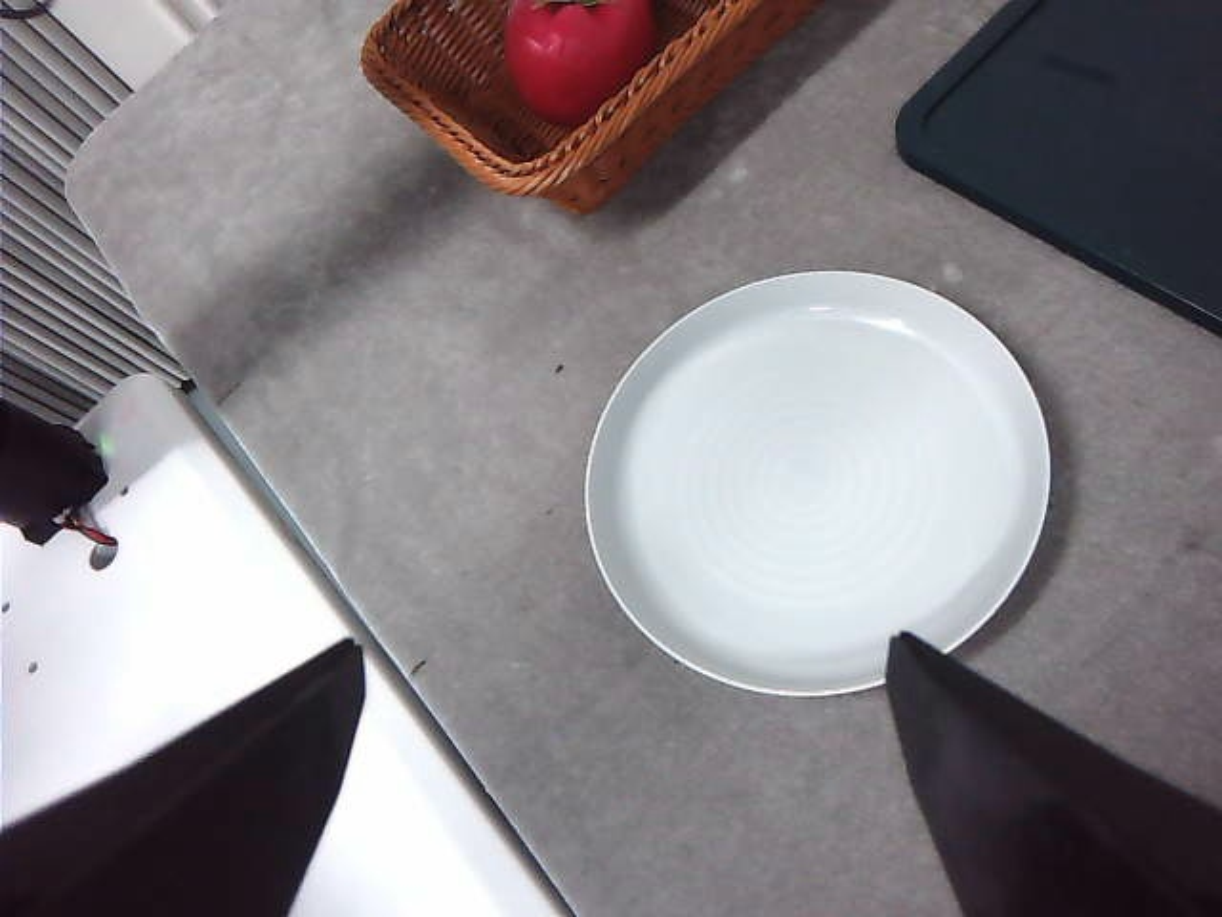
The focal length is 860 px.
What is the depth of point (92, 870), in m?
0.070
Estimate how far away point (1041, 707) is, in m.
0.305
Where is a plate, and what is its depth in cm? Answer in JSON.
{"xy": [816, 472], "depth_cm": 36.4}
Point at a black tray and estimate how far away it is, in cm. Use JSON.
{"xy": [1075, 115], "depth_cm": 38.8}
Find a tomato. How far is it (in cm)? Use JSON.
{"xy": [569, 48], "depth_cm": 44.5}
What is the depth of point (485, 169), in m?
0.420
